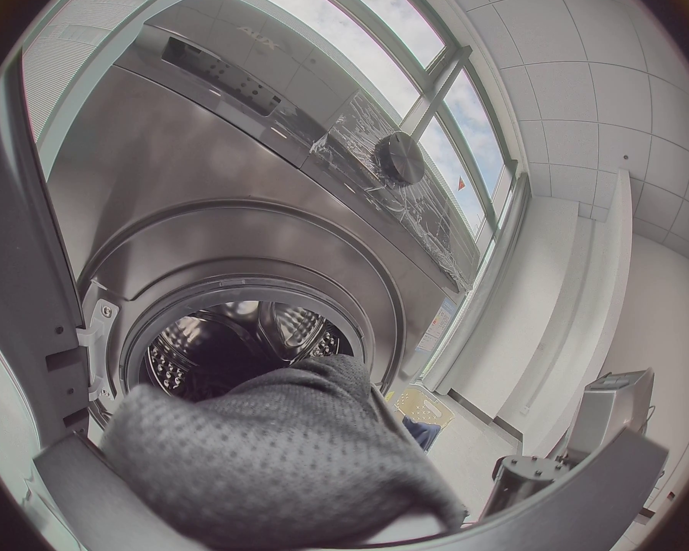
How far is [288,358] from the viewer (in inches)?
22.27

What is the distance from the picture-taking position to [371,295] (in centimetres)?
24.6

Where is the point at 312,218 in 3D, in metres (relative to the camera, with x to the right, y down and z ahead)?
(-0.029, -0.052, 0.178)

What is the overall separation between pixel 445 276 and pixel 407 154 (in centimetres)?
20.1

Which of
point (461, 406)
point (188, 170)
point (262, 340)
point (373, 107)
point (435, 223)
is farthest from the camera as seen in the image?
point (461, 406)

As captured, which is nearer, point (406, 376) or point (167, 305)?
point (167, 305)

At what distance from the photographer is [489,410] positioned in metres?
1.50

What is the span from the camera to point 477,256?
1.123ft

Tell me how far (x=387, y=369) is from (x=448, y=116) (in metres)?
1.69

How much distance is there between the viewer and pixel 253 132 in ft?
0.41

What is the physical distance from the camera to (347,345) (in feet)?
0.86

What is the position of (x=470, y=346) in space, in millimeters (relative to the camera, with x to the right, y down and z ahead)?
(1356, 765, 1842)

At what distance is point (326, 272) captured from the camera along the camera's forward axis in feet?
0.69

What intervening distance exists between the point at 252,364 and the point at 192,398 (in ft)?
0.58

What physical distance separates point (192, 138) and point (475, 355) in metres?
2.44

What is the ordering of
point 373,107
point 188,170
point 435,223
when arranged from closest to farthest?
point 188,170 < point 373,107 < point 435,223

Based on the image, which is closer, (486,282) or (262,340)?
(262,340)

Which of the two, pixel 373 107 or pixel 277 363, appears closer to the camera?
pixel 373 107

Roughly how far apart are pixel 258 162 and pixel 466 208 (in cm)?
198.0

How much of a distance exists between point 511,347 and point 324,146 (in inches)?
93.33

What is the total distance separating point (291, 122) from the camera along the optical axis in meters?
0.13

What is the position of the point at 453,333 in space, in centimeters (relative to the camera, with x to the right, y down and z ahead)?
(111.7, 59.4, 182.8)

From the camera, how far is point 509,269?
1815 mm
